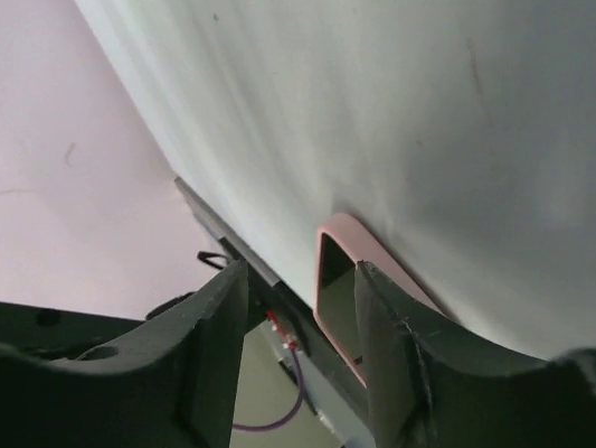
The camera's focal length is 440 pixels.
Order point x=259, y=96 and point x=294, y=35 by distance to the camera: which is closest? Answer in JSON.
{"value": "point x=294, y=35"}
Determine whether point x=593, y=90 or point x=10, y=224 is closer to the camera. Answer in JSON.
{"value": "point x=593, y=90"}
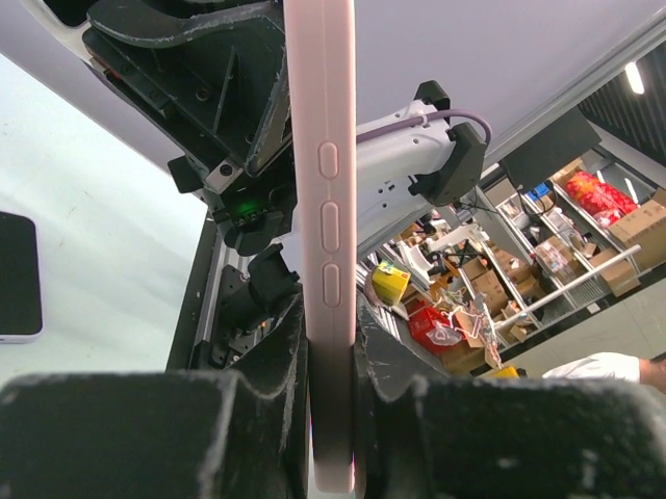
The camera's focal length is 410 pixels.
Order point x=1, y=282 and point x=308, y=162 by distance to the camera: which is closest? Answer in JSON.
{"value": "point x=308, y=162"}
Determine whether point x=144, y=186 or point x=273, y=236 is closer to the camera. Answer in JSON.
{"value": "point x=273, y=236"}
